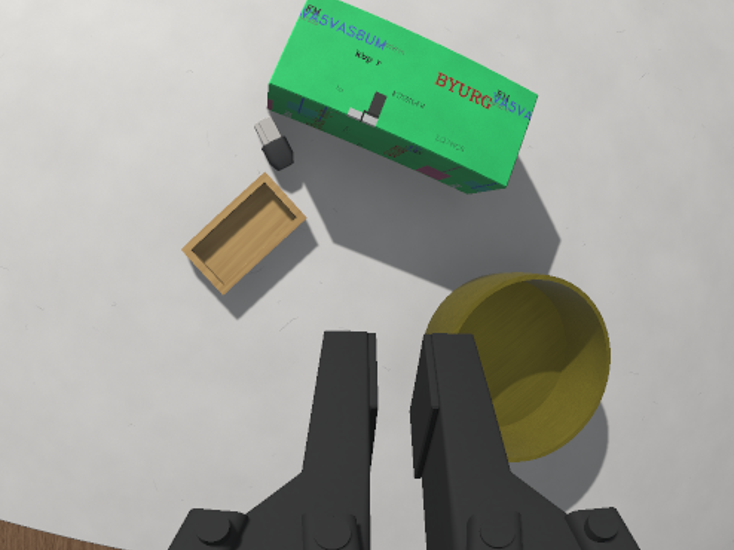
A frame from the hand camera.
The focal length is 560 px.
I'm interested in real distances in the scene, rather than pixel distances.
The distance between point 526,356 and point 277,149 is 22 centimeters.
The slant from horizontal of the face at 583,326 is 87 deg.
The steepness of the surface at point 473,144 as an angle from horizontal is 0 deg.
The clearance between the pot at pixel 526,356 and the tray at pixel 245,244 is 10 centimeters.
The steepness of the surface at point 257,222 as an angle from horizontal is 0 deg.
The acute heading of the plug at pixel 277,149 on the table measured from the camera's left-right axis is 63 deg.
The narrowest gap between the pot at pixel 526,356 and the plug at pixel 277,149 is 13 centimeters.
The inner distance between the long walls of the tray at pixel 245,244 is 3 centimeters.
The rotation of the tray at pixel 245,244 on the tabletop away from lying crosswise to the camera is 42 deg.
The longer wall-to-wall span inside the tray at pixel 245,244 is 6 centimeters.
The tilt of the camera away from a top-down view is 12 deg.
